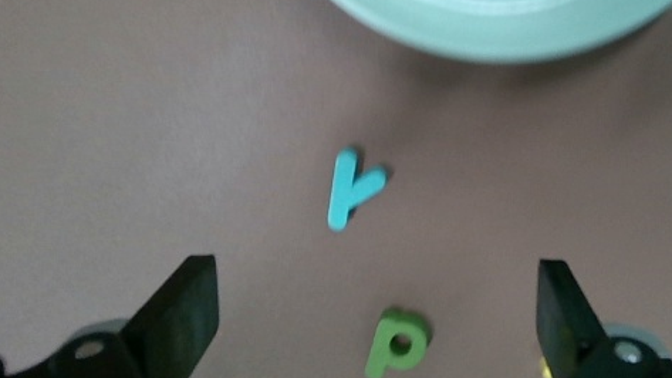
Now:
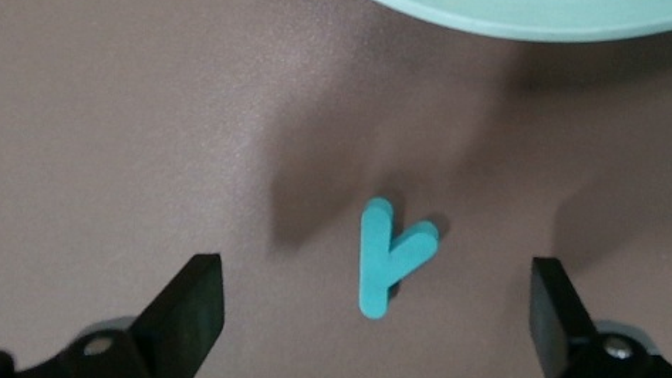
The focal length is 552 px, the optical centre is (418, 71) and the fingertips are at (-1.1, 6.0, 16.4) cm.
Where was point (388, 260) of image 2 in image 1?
[351, 191]
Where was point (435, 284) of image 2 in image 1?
[382, 210]
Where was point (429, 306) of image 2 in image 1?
[377, 225]
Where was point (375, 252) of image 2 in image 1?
[342, 184]
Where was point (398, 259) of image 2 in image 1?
[357, 191]
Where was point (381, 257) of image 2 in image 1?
[346, 189]
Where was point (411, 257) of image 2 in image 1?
[366, 190]
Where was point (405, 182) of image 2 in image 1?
[366, 139]
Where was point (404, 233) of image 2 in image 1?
[363, 173]
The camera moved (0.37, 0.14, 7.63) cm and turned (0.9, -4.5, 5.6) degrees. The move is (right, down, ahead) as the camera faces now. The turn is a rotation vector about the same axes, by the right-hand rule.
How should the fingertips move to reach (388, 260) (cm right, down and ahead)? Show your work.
Match in image 1: (351, 191)
Lens distortion: small
Corrected for the turn = (351, 191) rotated by (-0.9, 4.5, -5.6) degrees = (407, 203)
Shift in y = 203 - 260 = -57 px
Pixels from centre = 203 - 71 = 132 px
Depth = (focal length × move down - pixels from centre × move ahead) / shift = (552 × 0.14 - 132 × 7.63) / (-57) = (77.28 - 1007.16) / (-57) = -929.88 / (-57) = 16.3 cm
Right of the camera = (x - centre x) × depth / focal length = (388 - 418) × 16.3 / 552 = -0.9 cm
Down from the camera = (y - centre y) × depth / focal length = (260 - 71) × 16.3 / 552 = 5.6 cm
From the fingertips = (right, down, depth) - fingertips = (-0.9, 5.6, 16.3) - (-1.1, 6.0, 16.4) = (0.2, -0.4, -0.1) cm
If I closed now, would that point be between the fingertips? yes
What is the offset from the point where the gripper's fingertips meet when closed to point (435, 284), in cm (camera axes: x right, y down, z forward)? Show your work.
Match in image 1: (382, 210)
Lens distortion: small
Corrected for the turn = (382, 210) rotated by (-0.9, 4.5, -5.6) degrees = (439, 220)
Shift in y = 220 - 284 = -64 px
Pixels from centre = 220 - 71 = 149 px
Depth = (focal length × move down - pixels from centre × move ahead) / shift = (552 × 0.14 - 149 × 7.63) / (-64) = (77.28 - 1136.87) / (-64) = -1059.59 / (-64) = 16.6 cm
Right of the camera = (x - centre x) × depth / focal length = (435 - 418) × 16.6 / 552 = 0.5 cm
Down from the camera = (y - centre y) × depth / focal length = (284 - 71) × 16.6 / 552 = 6.4 cm
From the fingertips = (right, down, depth) - fingertips = (0.5, 6.4, 16.6) - (-1.1, 6.0, 16.4) = (1.6, 0.4, 0.2) cm
If I closed now, would that point be between the fingertips? yes
